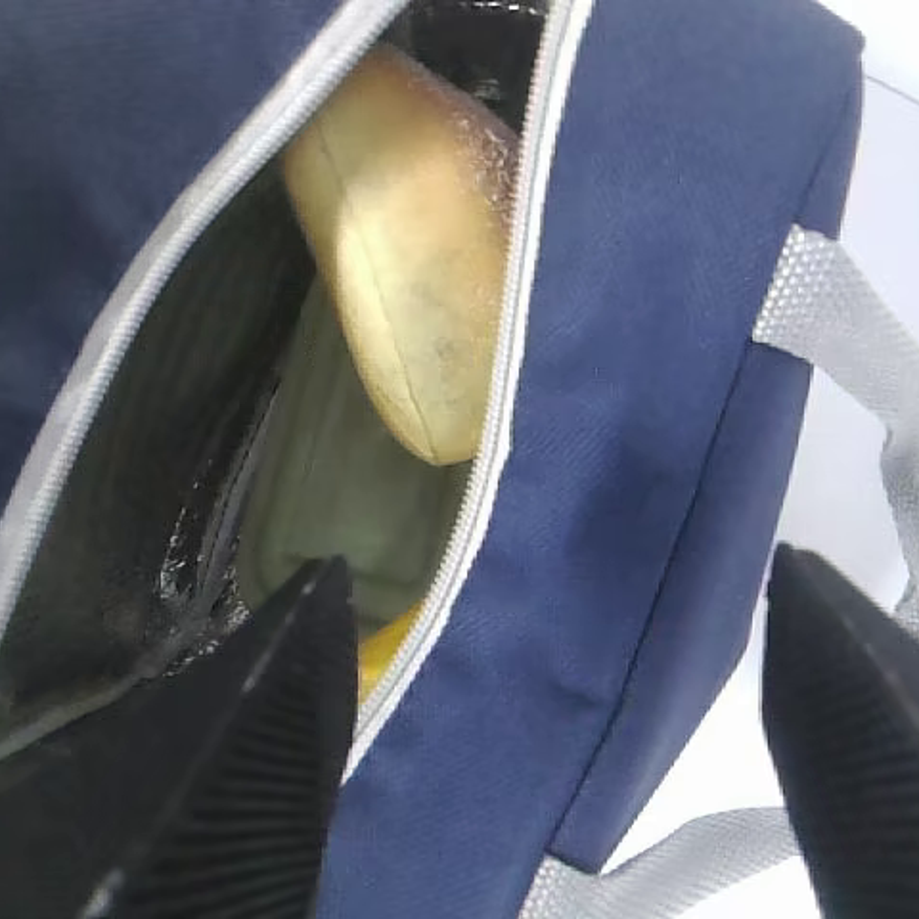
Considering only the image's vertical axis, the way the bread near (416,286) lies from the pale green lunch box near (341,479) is up.
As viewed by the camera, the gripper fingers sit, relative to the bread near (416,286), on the right.
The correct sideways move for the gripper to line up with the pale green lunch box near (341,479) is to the left.
